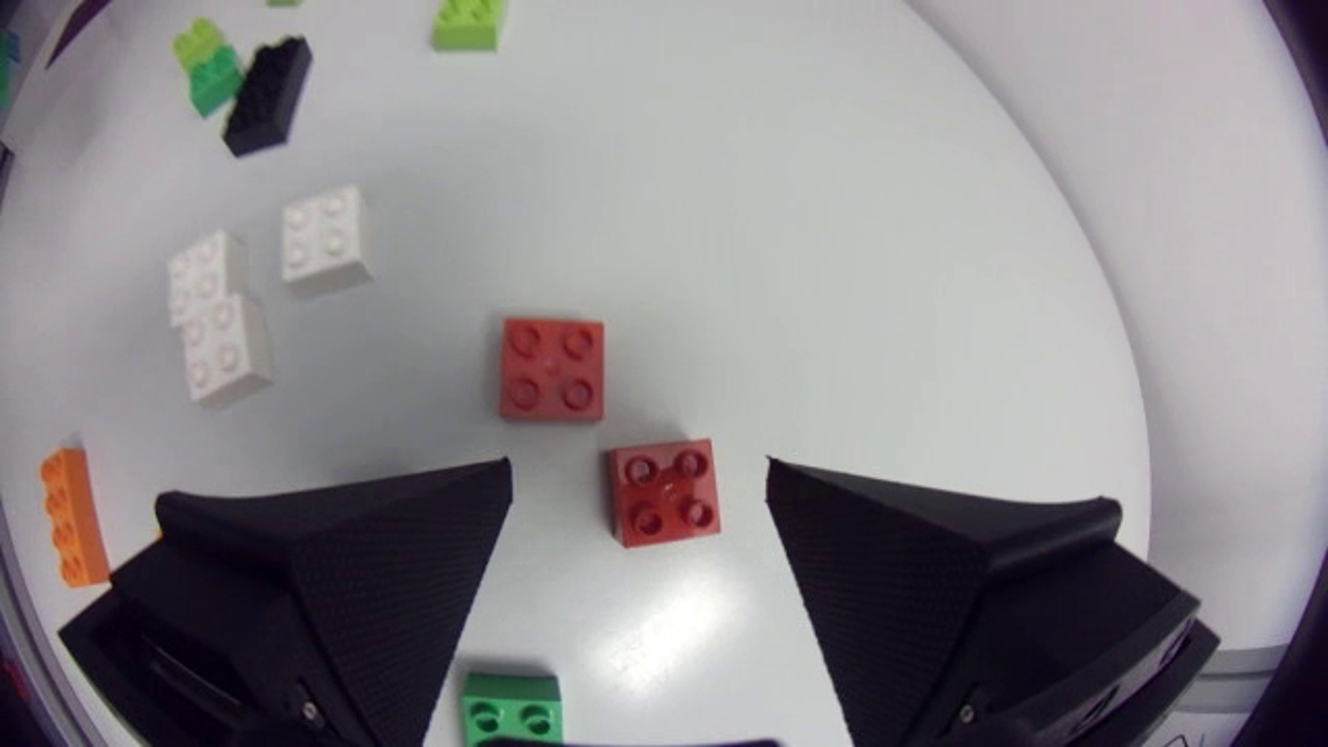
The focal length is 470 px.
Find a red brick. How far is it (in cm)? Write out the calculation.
Location: (665, 492)
Opposite edges: (657, 445), (668, 540)
Apparent size = √((668 - 657)² + (540 - 445)²) = 96 px
Physical size ≈ 3.0 cm
Distance from the camera = focal length × physical size / apparent size = 470 × 3.0 / 96 = 14.7 cm
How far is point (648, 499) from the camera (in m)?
0.138
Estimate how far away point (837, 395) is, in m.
0.184
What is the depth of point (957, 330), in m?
0.213
